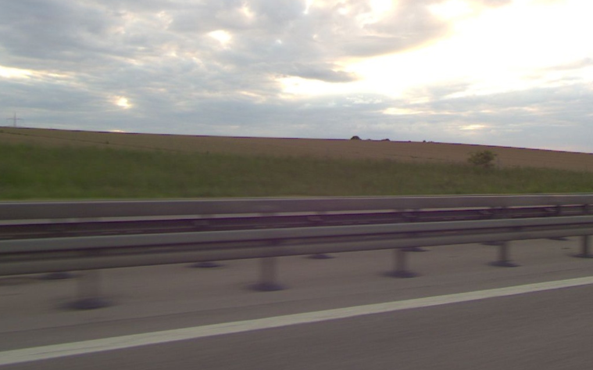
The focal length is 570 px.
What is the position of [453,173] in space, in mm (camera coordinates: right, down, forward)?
(10718, -763, 37934)

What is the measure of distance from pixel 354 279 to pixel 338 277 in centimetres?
23

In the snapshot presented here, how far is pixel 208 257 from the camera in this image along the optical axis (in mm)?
6382

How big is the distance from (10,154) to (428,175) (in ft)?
68.8

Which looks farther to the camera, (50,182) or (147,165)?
(147,165)

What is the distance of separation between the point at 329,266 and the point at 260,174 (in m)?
21.0

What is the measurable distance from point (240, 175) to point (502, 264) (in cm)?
2096

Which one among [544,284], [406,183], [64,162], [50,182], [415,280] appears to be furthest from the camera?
[406,183]

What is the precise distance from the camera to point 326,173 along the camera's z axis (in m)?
32.6

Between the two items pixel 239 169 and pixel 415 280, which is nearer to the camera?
pixel 415 280

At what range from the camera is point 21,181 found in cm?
2355

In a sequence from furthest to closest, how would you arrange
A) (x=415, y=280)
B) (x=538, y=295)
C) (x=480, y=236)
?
1. (x=480, y=236)
2. (x=415, y=280)
3. (x=538, y=295)

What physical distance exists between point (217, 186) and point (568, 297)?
21.2 metres

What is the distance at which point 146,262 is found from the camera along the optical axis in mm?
6110

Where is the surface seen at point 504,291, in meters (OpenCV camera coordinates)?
(2.41, 1.19, 6.47)

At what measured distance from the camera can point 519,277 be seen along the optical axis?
24.2ft

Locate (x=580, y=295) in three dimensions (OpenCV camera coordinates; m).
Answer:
(3.30, 1.24, 6.38)

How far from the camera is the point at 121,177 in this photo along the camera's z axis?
24.6 meters

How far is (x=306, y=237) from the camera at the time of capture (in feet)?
22.9

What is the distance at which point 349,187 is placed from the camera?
29467 mm

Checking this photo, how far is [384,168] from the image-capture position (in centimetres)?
3577

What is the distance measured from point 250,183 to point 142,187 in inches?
202

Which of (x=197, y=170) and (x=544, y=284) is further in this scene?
(x=197, y=170)
